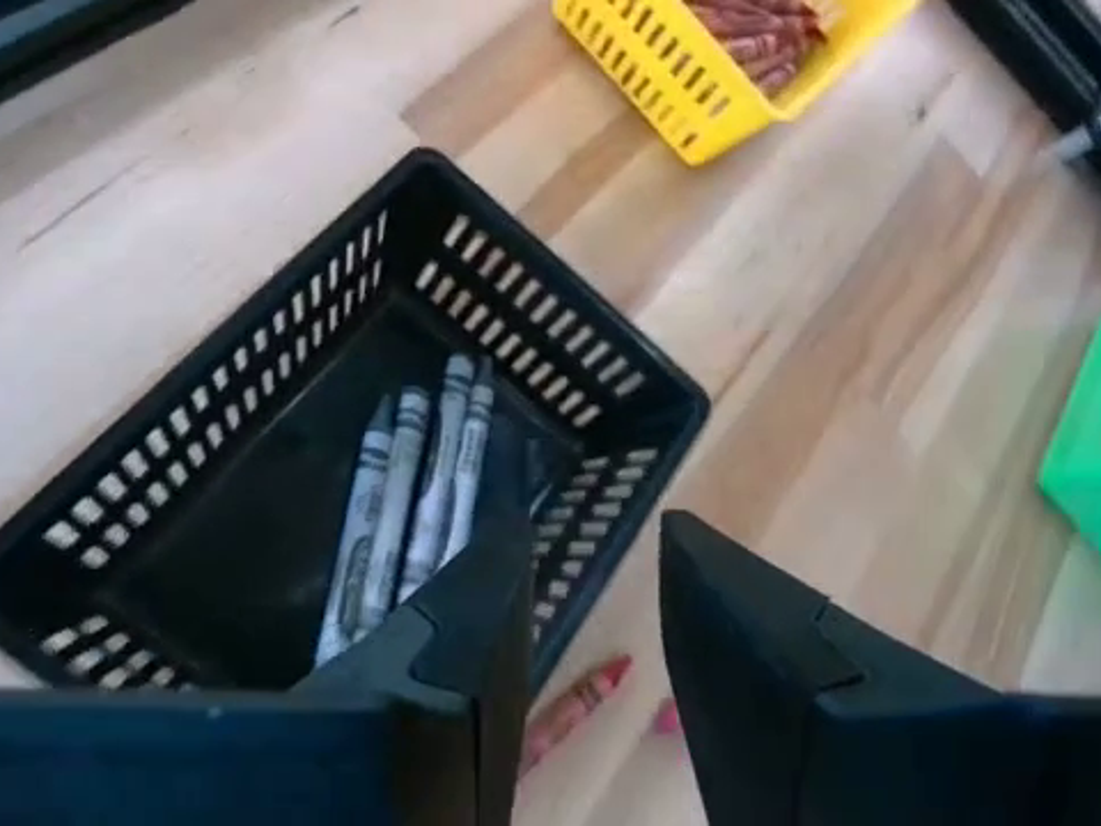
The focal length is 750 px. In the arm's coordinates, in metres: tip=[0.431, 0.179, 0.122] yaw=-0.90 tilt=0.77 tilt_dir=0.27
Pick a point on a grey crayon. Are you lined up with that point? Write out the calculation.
Grey crayon: at (363, 501)
Going straight down, the gripper lands at: (416, 619)
Error right in the image ≈ -0.021 m
Error up in the image ≈ 0.032 m
Image right, in the arm's axes = (cos(yaw), sin(yaw)) = (cos(-0.90), sin(-0.90)) = (0.622, -0.783)
Image up, in the arm's axes = (-sin(yaw), cos(yaw)) = (0.783, 0.622)
Move = error right × image right + error up × image up = -0.021 × (0.622, -0.783) + 0.032 × (0.783, 0.622) = (0.012, 0.036) m
Goal = tip + move = (0.431, 0.179) + (0.012, 0.036) = (0.443, 0.215) m
Length of the move = √(0.012² + 0.036²) = 0.038 m
Lined up (within 0.02 m)? 0.038 ≥ 0.02, so no
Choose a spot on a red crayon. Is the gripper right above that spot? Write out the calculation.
Red crayon: at (572, 707)
Going straight down, the gripper lands at: (416, 619)
Error right in the image ≈ 0.050 m
Error up in the image ≈ -0.026 m
Image right, in the arm's axes = (cos(yaw), sin(yaw)) = (cos(-0.90), sin(-0.90)) = (0.622, -0.783)
Image up, in the arm's axes = (-sin(yaw), cos(yaw)) = (0.783, 0.622)
Move = error right × image right + error up × image up = 0.050 × (0.622, -0.783) + (-0.026) × (0.783, 0.622) = (0.011, -0.055) m
Goal = tip + move = (0.431, 0.179) + (0.011, -0.055) = (0.442, 0.124) m
Length of the move = √(0.011² + (-0.055)²) = 0.056 m
Lined up (within 0.02 m)? 0.056 ≥ 0.02, so no
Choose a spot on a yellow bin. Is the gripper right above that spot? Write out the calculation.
Yellow bin: at (654, 49)
Going straight down, the gripper lands at: (416, 619)
Error right in the image ≈ 0.068 m
Error up in the image ≈ 0.204 m
Image right, in the arm's axes = (cos(yaw), sin(yaw)) = (cos(-0.90), sin(-0.90)) = (0.622, -0.783)
Image up, in the arm's axes = (-sin(yaw), cos(yaw)) = (0.783, 0.622)
Move = error right × image right + error up × image up = 0.068 × (0.622, -0.783) + 0.204 × (0.783, 0.622) = (0.202, 0.074) m
Goal = tip + move = (0.431, 0.179) + (0.202, 0.074) = (0.633, 0.253) m
Length of the move = √(0.202² + 0.074²) = 0.215 m
Lined up (within 0.02 m)? 0.215 ≥ 0.02, so no
